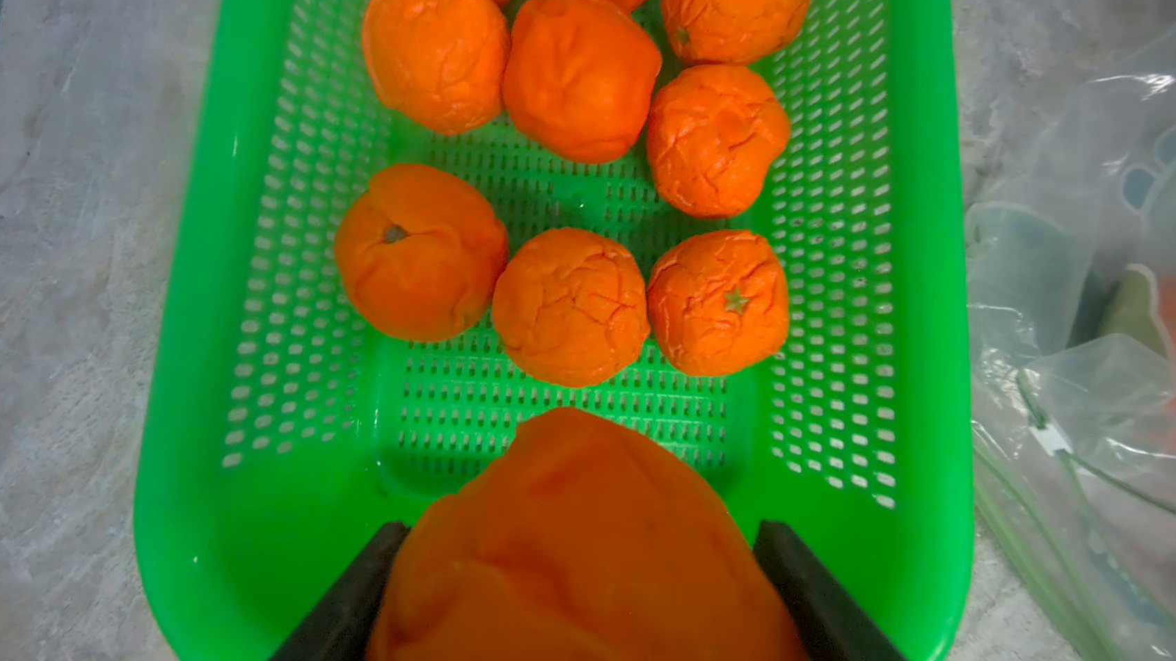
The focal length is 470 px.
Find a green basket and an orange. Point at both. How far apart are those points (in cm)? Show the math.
Green basket: at (316, 426), depth ≈ 20.0 cm
Orange: at (422, 238), depth ≈ 18.3 cm
Difference across the image ≈ 9.0 cm
Depth difference = 20.0 − 18.3 = 1.7 cm
Total distance = √(difference across the image² + depth difference²) = √(9.0² + 1.7²) = 9.2 cm
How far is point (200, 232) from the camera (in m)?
0.158
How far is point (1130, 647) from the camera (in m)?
0.236
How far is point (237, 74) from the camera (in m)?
0.164
